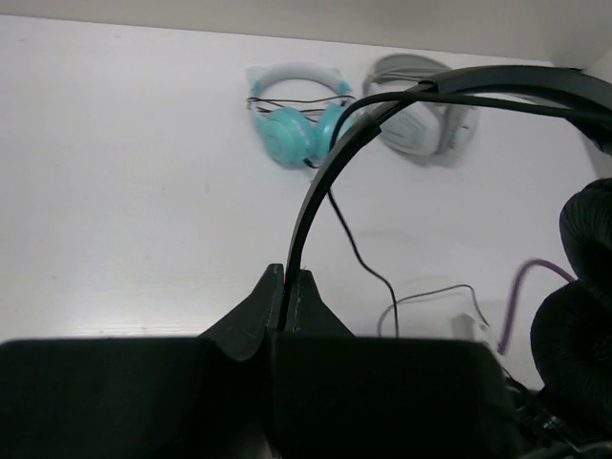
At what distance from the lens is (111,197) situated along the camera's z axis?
534 mm

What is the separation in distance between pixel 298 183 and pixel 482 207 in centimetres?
31.9

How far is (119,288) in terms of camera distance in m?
0.49

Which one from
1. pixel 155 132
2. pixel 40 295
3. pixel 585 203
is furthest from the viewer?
pixel 155 132

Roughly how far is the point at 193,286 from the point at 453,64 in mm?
659

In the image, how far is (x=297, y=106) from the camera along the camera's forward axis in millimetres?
636

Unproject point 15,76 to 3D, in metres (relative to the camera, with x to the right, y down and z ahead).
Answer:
(-0.449, -0.243, 0.575)

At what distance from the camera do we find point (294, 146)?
1.805 feet

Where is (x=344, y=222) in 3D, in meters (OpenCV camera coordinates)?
(0.059, -0.016, 0.578)

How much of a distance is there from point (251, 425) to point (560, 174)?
81.6cm

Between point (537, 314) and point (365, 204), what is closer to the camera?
point (537, 314)

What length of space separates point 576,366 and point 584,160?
735 mm

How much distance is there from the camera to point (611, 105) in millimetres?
103

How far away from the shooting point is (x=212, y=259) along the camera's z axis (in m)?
0.53

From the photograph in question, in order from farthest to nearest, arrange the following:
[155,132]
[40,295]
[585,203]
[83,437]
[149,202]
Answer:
[155,132] → [149,202] → [40,295] → [585,203] → [83,437]

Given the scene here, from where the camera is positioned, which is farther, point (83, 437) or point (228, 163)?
point (228, 163)

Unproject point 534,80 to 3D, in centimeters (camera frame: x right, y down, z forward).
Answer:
(6.3, -4.2, 10.2)

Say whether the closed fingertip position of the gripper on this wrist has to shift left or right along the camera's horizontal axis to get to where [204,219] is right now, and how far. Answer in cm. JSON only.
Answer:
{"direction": "left", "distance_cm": 14.2}

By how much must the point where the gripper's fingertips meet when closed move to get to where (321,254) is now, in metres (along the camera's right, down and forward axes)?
(0.030, 0.016, 0.411)

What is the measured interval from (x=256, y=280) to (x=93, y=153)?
0.31m

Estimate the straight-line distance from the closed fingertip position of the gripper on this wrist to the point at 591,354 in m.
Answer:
0.14

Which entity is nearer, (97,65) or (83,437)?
(83,437)

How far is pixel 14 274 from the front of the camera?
47.6cm

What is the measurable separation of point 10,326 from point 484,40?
36.25 inches

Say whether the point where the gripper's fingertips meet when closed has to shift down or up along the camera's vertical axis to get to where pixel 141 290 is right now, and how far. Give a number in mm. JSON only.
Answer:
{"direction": "down", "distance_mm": 60}

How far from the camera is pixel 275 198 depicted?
580mm

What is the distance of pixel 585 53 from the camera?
2.608 feet
